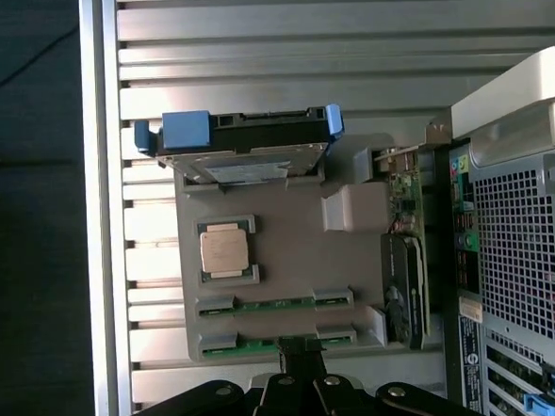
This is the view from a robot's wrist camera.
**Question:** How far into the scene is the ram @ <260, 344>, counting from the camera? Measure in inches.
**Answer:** 13.4 in

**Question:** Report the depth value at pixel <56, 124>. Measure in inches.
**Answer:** 48.6 in

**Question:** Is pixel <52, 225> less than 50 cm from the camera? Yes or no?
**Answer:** No

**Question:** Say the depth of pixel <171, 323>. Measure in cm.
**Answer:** 36.3 cm

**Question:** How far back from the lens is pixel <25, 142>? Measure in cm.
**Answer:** 123.0 cm

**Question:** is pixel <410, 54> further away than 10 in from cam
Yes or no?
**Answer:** Yes

